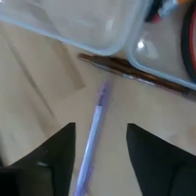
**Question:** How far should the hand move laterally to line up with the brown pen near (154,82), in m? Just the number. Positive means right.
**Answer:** 0.053

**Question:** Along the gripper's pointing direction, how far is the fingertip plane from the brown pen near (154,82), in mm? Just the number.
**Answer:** 60

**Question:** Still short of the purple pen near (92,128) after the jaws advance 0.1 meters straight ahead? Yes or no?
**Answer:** no

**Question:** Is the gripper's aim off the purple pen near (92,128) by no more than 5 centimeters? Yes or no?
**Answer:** yes

